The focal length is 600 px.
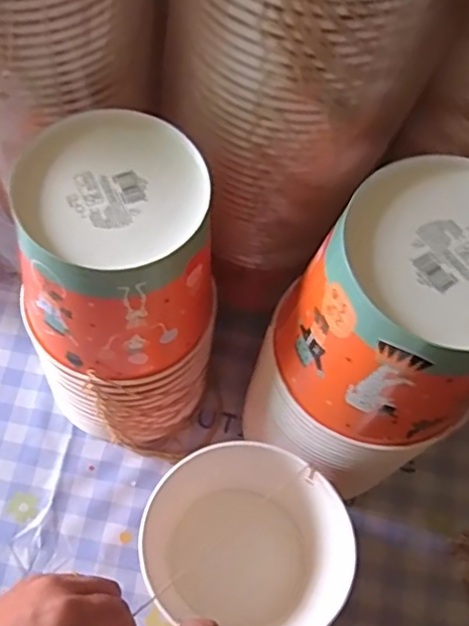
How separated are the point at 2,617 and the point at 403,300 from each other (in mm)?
289

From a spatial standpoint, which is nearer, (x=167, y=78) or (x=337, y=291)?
(x=337, y=291)

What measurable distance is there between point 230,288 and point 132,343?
0.212m

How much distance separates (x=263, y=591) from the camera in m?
0.555

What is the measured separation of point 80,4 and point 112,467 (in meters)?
0.403

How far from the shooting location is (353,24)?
386 mm

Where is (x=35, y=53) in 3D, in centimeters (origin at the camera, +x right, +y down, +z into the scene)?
(-13.2, -16.5, 42.1)

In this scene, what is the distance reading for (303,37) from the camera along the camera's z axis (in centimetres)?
38.8

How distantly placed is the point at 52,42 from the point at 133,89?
0.294 feet

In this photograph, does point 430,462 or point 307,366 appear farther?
point 430,462

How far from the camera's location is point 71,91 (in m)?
0.456

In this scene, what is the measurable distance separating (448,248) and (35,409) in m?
0.439

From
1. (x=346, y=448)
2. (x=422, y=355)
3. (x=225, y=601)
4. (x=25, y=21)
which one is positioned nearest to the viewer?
(x=422, y=355)

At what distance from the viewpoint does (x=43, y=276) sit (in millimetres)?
404

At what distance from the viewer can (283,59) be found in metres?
0.402

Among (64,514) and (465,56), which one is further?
(64,514)

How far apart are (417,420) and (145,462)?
0.302 metres

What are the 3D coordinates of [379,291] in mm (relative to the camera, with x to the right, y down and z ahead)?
(82, -9, 365)

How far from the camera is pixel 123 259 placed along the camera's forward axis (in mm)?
391

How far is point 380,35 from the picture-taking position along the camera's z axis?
39.2 cm

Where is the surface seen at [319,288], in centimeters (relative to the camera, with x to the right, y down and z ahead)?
(5.2, -1.2, 40.0)

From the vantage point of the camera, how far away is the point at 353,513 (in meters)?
0.607

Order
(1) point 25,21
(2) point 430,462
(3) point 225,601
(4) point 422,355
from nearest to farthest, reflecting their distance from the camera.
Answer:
(4) point 422,355 → (1) point 25,21 → (3) point 225,601 → (2) point 430,462
